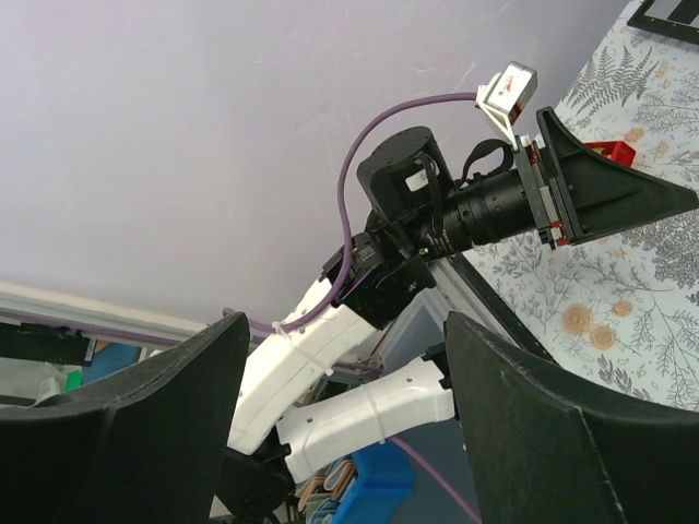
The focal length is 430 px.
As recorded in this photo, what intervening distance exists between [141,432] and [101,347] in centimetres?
90.1

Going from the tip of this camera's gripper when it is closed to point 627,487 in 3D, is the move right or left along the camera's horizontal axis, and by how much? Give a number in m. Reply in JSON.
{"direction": "right", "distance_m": 0.038}

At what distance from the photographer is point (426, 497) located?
0.66 m

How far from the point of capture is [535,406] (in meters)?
0.08

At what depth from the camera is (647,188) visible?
293 mm

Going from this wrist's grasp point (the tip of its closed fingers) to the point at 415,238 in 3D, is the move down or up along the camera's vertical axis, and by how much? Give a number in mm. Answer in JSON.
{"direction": "up", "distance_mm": 44}

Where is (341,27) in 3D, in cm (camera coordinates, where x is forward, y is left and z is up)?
(55.9, 1.2, 31.4)

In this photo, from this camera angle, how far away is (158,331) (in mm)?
699

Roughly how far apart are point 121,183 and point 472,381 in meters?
0.61

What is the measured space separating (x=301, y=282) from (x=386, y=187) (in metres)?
0.43

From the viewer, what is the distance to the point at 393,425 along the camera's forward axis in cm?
47.8

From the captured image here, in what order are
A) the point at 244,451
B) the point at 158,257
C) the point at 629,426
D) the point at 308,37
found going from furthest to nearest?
the point at 158,257 > the point at 308,37 > the point at 244,451 > the point at 629,426

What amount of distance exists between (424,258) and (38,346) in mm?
702

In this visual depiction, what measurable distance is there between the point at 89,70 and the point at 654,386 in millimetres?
728

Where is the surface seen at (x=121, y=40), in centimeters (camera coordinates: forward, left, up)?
(50.5, 27.2, 26.9)

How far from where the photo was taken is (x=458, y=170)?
71.2cm

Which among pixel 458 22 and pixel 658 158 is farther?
pixel 458 22

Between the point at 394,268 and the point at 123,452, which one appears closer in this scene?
the point at 123,452

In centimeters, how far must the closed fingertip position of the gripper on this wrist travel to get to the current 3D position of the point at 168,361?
6.5

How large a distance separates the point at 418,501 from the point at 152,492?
69.7cm

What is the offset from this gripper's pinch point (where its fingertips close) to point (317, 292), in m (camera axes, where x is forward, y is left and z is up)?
(0.253, 0.029, -0.004)

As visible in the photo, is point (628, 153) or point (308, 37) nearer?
point (628, 153)

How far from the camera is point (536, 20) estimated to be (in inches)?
24.29

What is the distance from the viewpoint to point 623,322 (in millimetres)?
478

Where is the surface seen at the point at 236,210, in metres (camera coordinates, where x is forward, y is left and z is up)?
(0.654, 0.174, 0.086)

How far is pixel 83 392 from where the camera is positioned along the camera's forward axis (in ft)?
0.26

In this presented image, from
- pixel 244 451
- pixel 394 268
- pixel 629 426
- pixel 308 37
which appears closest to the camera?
pixel 629 426
